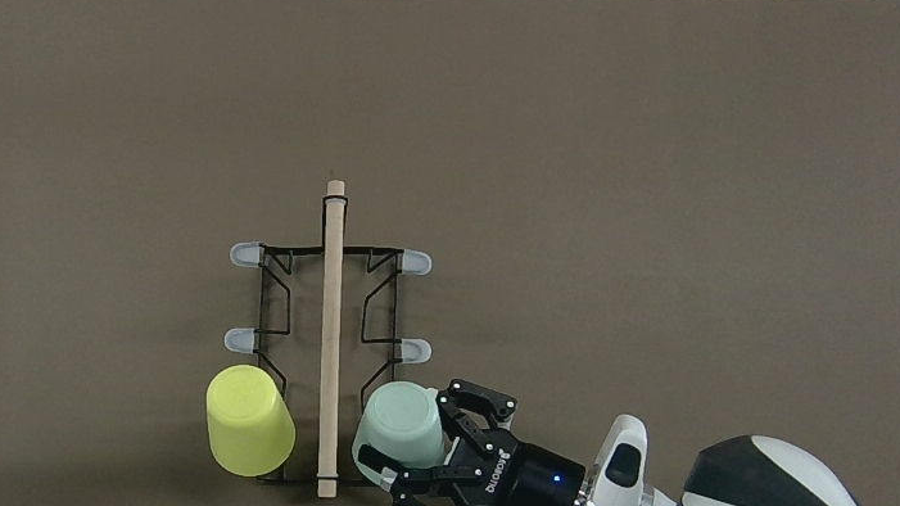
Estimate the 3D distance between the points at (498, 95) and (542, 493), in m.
0.425
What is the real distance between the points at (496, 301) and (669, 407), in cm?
19.5
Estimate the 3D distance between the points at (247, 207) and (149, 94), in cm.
15.3
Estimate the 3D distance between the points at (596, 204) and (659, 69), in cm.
15.4
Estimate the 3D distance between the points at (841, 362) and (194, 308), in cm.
63.1
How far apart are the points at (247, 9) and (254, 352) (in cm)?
35.5
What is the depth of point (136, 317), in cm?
86.6
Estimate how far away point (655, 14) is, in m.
0.895
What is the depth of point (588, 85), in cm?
89.0
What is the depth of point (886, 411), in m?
0.848
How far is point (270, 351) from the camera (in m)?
0.853
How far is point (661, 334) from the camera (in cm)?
85.7
